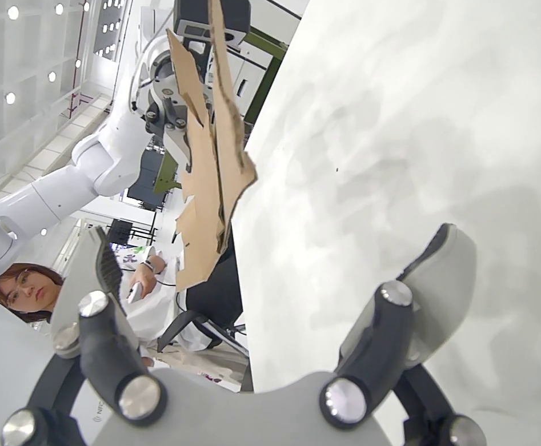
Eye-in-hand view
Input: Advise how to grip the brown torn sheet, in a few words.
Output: Pinch it gently by its edge.
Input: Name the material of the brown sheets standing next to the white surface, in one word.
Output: Cardboard
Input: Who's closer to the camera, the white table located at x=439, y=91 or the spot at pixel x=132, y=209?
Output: The closer one is the white table located at x=439, y=91.
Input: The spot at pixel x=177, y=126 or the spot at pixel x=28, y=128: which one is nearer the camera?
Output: The spot at pixel x=177, y=126 sits closer.
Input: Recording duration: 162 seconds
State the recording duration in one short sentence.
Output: The recording duration is 162 seconds.
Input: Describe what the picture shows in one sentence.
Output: A gripper is held over a mostly bare white surface, with pieces of torn cardboard, a white robot arm and a seated person in a bright room beyond it.
